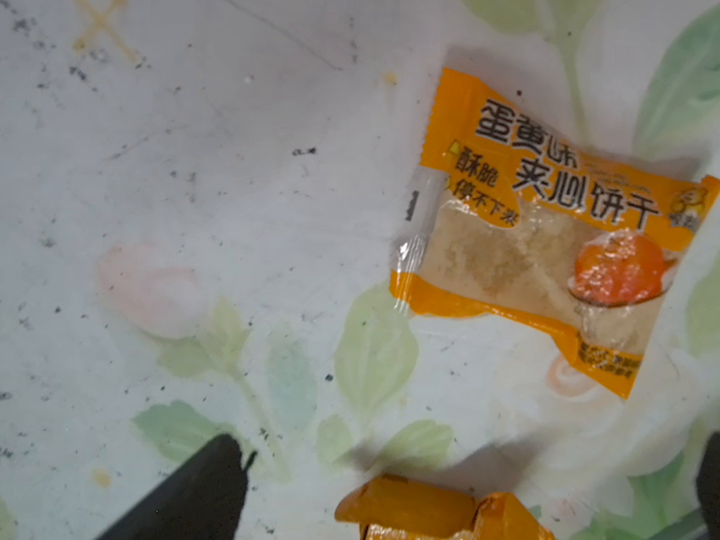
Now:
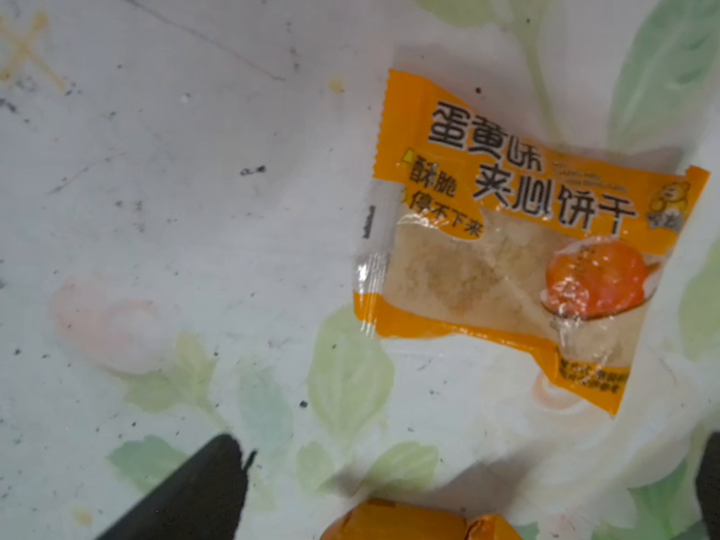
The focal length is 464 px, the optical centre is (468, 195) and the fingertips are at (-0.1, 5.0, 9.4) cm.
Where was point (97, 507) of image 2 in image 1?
[116, 469]
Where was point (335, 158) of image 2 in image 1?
[383, 145]
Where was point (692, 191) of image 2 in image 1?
[708, 196]
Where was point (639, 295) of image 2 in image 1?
[657, 287]
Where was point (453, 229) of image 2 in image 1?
[490, 216]
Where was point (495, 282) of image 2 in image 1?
[525, 269]
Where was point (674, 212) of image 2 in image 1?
[692, 214]
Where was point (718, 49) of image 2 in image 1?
out of view
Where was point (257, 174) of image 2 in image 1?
[308, 155]
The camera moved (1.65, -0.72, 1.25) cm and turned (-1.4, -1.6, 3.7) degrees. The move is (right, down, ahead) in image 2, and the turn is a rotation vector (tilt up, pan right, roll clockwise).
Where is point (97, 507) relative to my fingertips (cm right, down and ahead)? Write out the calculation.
In image 1: (116, 469)
Lens distortion: small
Without the rotation = (116, 469) rotated by (1.4, 1.6, -3.7) degrees = (158, 470)
Shift in x = 158 - 97 = 61 px
Pixels from centre = 158 - 468 = -310 px
Depth = (focal length × move right - pixels from centre × move ahead) / shift = (464 × 1.65 - (-310) × 1.25) / 61 = (765.6 - (-387.5)) / 61 = 1153.1 / 61 = 18.9 cm
Right of the camera ≈ -15.2 cm
Down from the camera ≈ 11.9 cm
Offset = (right, down, depth) - fingertips = (-15.2, 11.9, 18.9) - (-0.1, 5.0, 9.4) = (-15.1, 6.9, 9.5) cm
Between the fingers? no
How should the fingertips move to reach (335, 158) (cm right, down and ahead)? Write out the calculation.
In image 1: (383, 145)
Lens distortion: small
Without the rotation = (383, 145) rotated by (1.4, 1.6, -3.7) degrees = (393, 139)
Shift in x = 393 - 335 = 58 px
Pixels from centre = 393 - 468 = -75 px
Depth = (focal length × move right - pixels from centre × move ahead) / shift = (464 × 1.65 - (-75) × 1.25) / 58 = (765.6 - (-93.75)) / 58 = 859.35 / 58 = 14.8 cm
Right of the camera = (x - centre x) × depth / focal length = (335 - 468) × 14.8 / 464 = -4.2 cm
Down from the camera = (y - centre y) × depth / focal length = (158 - 195) × 14.8 / 464 = -1.2 cm
Offset = (right, down, depth) - fingertips = (-4.2, -1.2, 14.8) - (-0.1, 5.0, 9.4) = (-4.1, -6.2, 5.4) cm
Between the fingers? no
